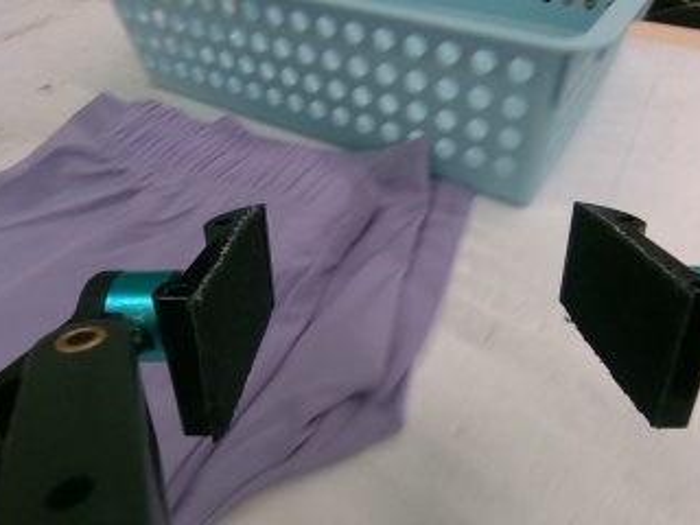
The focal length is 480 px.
> how far the garment near [82, 230] from the surface at [316, 95]
Measure in centimeters.
13.3 centimetres
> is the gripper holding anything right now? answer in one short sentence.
no, the gripper is open and there's nothing between its fingers.
> What depth would a depth sensor at the camera report for the basket near [410, 88], in centimeters?
21.1 centimetres
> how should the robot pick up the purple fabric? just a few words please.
pinch a fold and lift gently
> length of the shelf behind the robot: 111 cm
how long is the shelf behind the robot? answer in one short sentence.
the shelf behind the robot is 111 cm long.
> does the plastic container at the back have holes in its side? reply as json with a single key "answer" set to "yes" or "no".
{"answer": "yes"}
